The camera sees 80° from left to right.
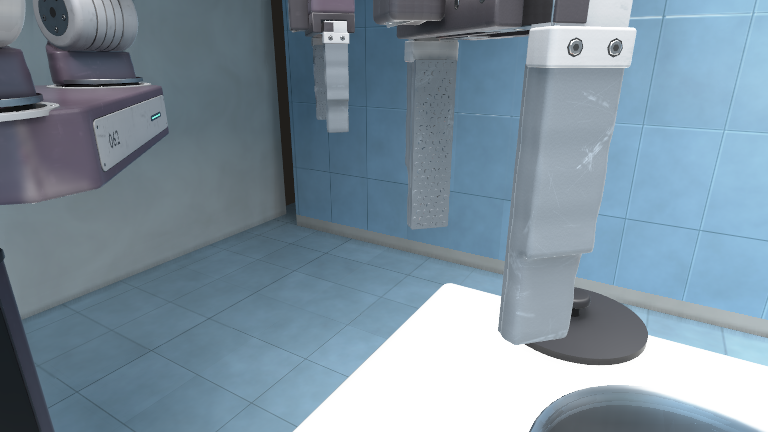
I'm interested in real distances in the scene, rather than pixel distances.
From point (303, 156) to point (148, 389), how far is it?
1831 millimetres

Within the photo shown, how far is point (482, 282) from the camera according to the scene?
8.330ft

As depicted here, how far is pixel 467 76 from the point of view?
7.908 ft

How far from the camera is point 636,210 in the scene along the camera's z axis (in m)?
2.170

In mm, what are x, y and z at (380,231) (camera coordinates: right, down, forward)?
(-23, 102, 3002)

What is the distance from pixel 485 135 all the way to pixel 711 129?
39.08 inches

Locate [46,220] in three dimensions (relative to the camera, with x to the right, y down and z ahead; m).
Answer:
(-1.623, 0.022, 2.187)

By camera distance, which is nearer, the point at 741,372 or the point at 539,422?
the point at 539,422

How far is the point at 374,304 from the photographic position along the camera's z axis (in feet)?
7.584

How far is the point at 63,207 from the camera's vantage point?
2241 mm

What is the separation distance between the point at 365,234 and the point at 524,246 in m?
2.934

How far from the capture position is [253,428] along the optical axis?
5.048 feet

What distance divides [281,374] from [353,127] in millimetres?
1620

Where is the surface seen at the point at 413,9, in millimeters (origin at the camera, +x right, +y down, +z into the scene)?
(11, -76, 167)

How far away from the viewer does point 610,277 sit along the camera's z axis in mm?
2319

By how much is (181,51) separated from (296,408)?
210.8cm

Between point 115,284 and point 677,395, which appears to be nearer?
point 677,395

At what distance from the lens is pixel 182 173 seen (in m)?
2.776

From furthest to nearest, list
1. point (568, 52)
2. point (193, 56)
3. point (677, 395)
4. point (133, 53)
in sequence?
point (193, 56) → point (133, 53) → point (677, 395) → point (568, 52)

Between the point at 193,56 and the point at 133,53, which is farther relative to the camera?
the point at 193,56

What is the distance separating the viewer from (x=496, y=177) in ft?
8.150

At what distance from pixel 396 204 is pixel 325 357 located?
122.2cm

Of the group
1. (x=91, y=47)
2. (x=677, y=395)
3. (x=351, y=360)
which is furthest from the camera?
(x=351, y=360)
